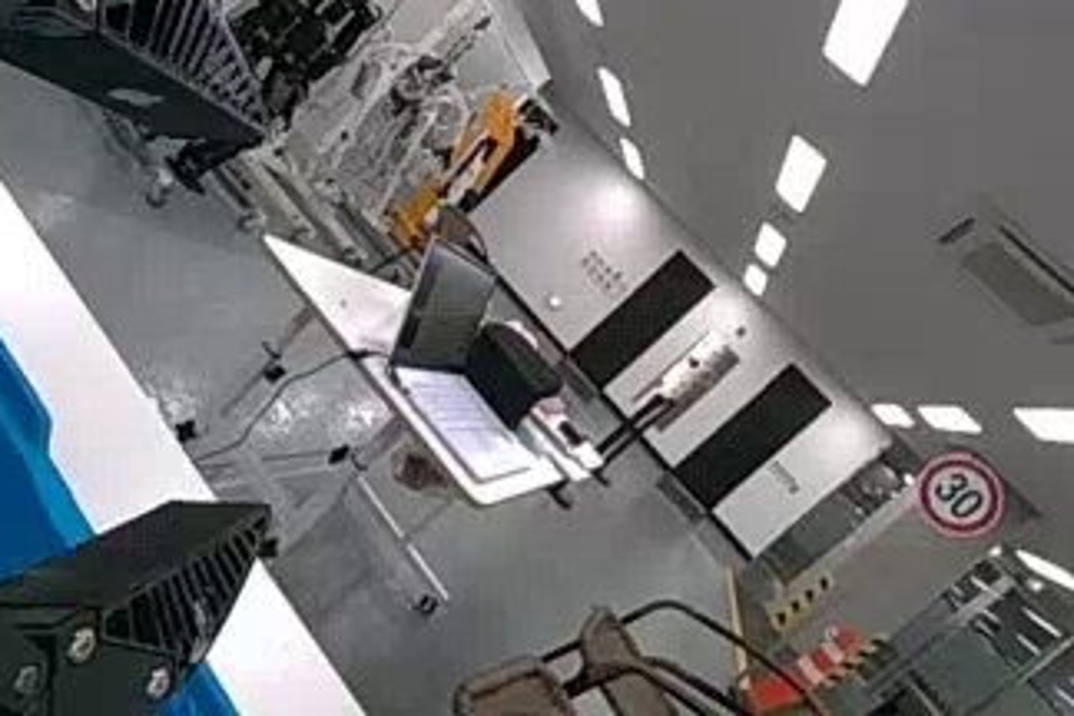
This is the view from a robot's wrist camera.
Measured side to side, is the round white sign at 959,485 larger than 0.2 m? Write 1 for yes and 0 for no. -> 1
